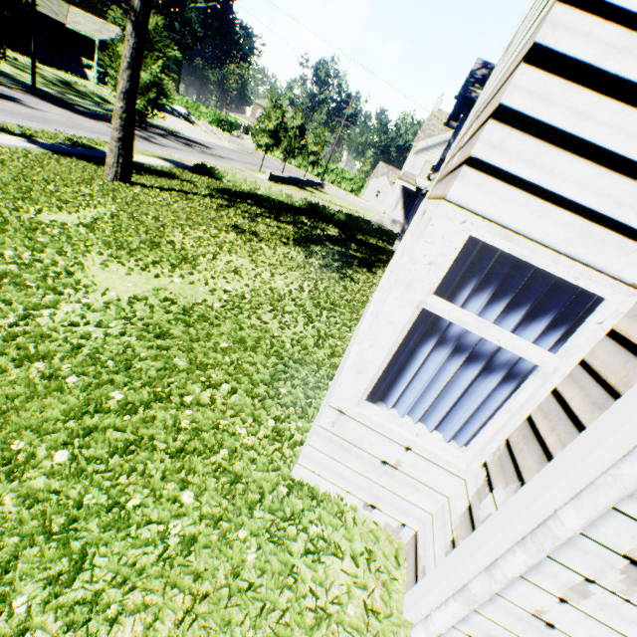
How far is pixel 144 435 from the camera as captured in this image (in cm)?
277

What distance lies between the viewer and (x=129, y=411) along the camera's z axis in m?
2.84

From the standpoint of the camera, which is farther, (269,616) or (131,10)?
(131,10)

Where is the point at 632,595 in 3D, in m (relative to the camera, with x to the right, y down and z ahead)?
(1.69, 1.49, 1.71)

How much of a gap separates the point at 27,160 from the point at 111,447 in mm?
12649

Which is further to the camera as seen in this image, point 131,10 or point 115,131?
point 115,131

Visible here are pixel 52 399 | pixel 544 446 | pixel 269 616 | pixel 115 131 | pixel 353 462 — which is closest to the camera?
pixel 544 446

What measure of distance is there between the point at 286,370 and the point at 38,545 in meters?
2.63

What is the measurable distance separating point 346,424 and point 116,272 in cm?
486

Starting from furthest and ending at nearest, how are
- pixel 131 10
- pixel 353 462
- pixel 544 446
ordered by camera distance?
1. pixel 131 10
2. pixel 353 462
3. pixel 544 446

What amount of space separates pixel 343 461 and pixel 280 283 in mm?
5035

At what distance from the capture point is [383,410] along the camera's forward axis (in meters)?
2.47

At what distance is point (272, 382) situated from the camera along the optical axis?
383 cm

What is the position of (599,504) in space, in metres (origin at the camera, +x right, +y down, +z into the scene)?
(1.28, 0.84, 1.45)

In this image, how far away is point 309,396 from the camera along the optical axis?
3834mm

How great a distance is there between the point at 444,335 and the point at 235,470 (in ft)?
6.75

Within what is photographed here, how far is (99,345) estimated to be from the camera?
366 centimetres

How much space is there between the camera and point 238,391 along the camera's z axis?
3582 mm

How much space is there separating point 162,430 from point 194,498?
73cm

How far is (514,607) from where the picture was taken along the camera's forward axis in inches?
77.4

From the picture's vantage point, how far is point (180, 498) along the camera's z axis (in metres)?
2.44

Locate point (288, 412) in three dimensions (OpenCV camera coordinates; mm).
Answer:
(-332, 1030, 3488)

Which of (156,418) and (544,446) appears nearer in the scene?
(544,446)
